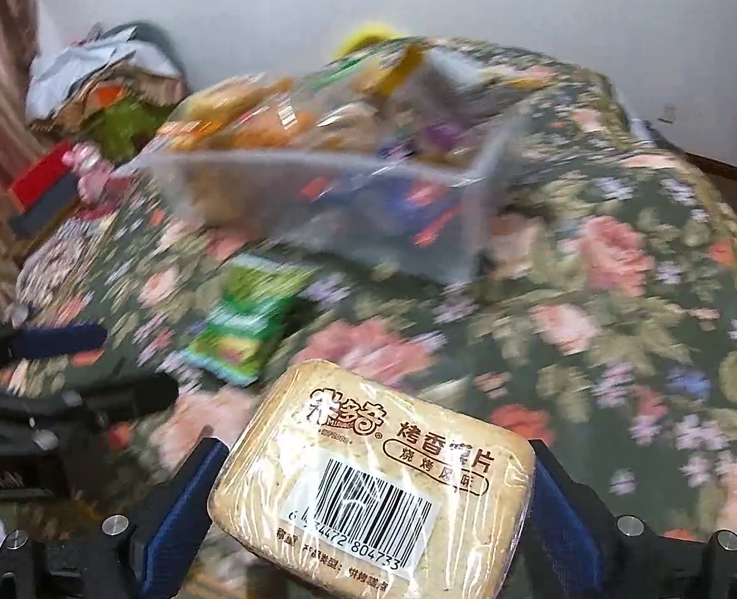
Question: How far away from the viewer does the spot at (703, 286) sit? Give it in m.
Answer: 0.175 m

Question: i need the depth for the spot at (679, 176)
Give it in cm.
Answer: 22.2 cm

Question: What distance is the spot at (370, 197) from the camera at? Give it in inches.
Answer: 7.3 in

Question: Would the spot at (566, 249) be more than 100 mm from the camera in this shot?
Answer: yes

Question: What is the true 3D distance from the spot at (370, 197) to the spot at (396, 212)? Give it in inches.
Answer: 0.6 in

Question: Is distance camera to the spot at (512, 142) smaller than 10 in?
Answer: yes

